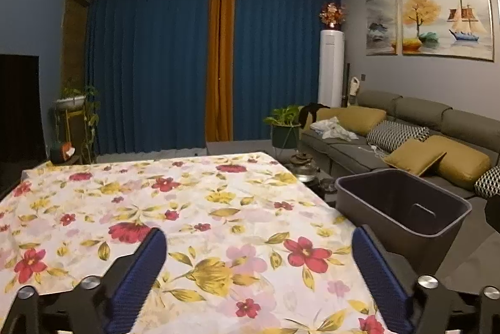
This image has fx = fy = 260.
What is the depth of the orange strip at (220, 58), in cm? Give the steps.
Real span ≈ 33.7 cm
Edges: (207, 58), (233, 58)
Apparent span = 233 − 207 = 26 px
Distance from the camera = focal length × real span ÷ apparent span = 260 × 33.7 ÷ 26 = 337.0 cm
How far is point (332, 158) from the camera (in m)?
2.31
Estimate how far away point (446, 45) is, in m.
1.82
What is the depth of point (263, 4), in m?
3.10
